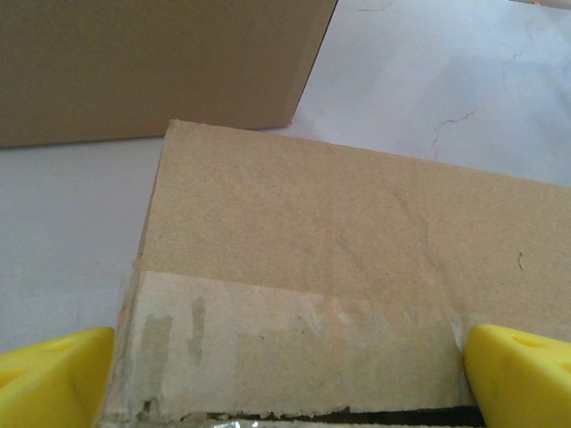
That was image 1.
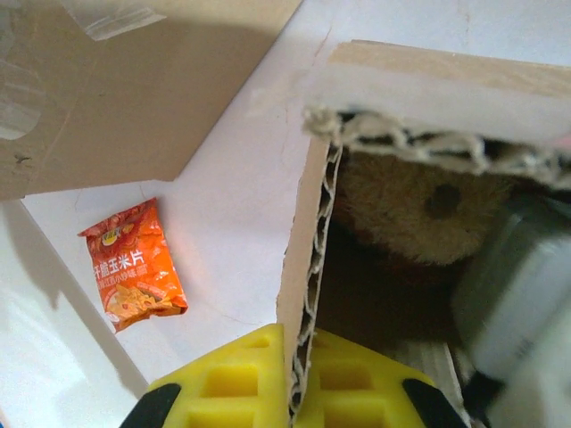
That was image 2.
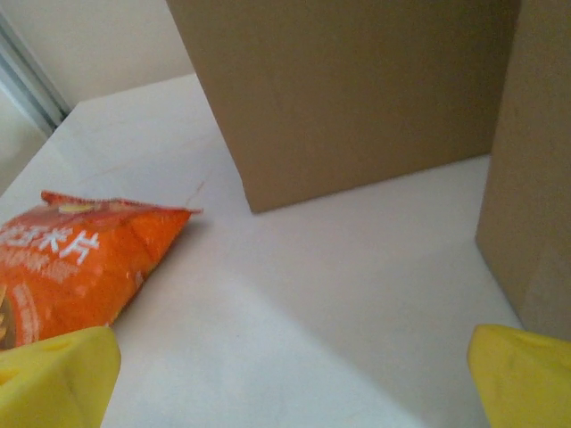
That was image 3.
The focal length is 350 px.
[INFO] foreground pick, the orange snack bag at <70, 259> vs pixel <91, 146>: the orange snack bag at <70, 259>
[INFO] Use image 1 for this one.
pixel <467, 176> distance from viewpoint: 0.13m
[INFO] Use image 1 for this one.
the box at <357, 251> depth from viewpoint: 0.10m
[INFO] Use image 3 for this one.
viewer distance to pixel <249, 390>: 0.15m
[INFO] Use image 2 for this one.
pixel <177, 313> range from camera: 0.39m
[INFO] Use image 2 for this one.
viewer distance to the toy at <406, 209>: 0.16m
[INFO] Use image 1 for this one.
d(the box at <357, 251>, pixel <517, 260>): 0.05m
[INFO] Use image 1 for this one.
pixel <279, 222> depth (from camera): 0.10m
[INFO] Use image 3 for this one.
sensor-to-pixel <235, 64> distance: 0.16m
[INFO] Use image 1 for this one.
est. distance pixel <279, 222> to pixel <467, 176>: 0.07m
